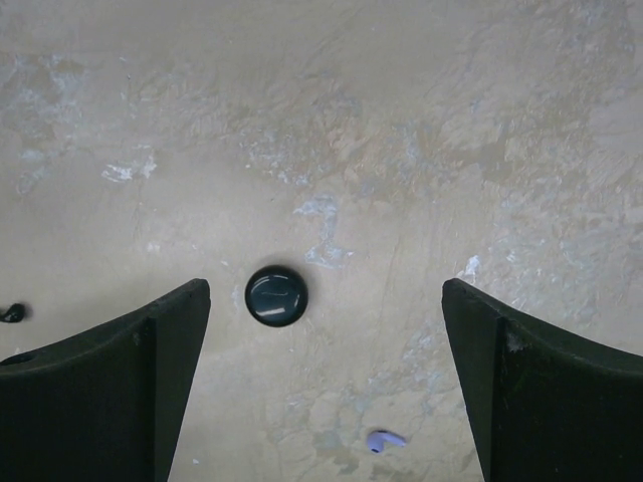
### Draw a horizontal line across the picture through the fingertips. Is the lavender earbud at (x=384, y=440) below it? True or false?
True.

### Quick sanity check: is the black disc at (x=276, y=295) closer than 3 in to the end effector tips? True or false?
False.

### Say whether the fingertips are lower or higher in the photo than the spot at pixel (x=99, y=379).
Higher.

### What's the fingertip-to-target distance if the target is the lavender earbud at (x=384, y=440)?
Around 9.5 in.

